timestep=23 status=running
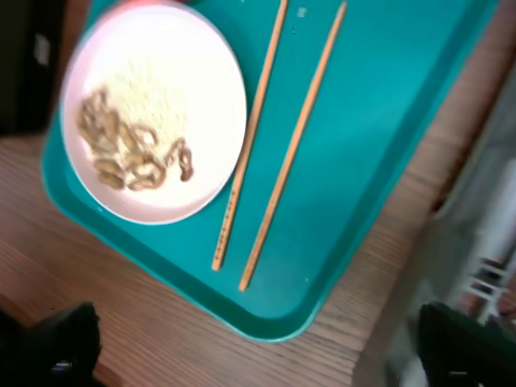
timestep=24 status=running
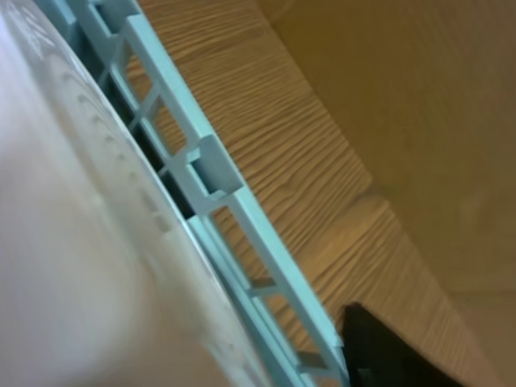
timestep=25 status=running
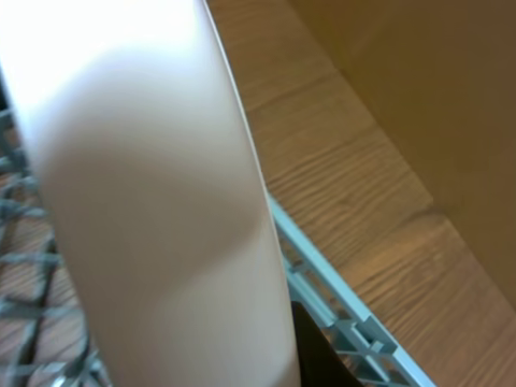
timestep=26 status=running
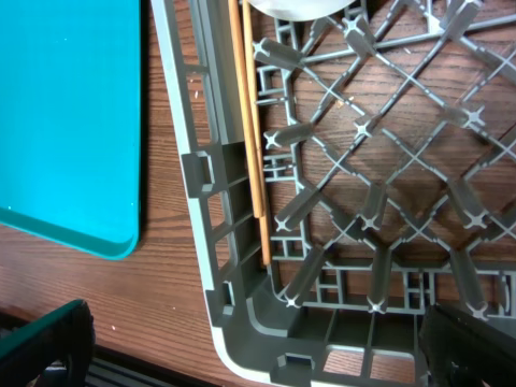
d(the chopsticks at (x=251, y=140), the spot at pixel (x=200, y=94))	0.076 metres
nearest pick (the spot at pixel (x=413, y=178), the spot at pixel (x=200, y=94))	the spot at pixel (x=413, y=178)
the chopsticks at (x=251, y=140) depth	0.284 metres
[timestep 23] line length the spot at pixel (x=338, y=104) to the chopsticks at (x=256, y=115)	0.065 metres
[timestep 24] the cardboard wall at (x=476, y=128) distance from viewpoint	0.303 metres
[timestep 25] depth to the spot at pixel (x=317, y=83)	0.433 metres
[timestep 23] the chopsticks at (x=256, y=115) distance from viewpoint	0.284 metres
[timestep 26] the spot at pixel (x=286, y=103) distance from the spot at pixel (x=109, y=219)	0.249 metres
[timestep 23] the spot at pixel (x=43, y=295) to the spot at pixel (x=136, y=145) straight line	0.224 metres
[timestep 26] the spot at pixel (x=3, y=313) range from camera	0.537 metres
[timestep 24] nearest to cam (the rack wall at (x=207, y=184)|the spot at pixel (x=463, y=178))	the rack wall at (x=207, y=184)
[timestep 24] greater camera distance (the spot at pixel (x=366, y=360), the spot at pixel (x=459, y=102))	the spot at pixel (x=459, y=102)
